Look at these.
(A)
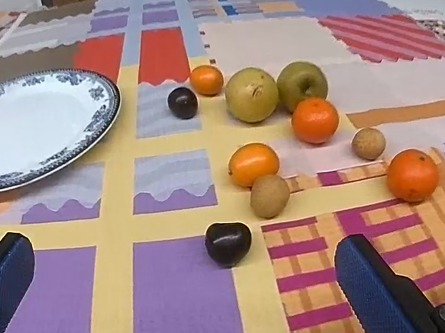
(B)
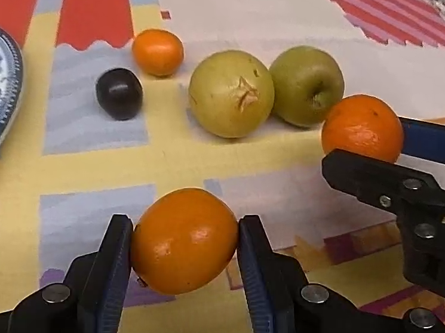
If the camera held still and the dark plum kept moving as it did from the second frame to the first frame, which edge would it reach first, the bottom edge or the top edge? the bottom edge
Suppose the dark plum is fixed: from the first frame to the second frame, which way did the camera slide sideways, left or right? right
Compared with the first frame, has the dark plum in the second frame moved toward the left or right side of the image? left
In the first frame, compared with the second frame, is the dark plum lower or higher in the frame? lower
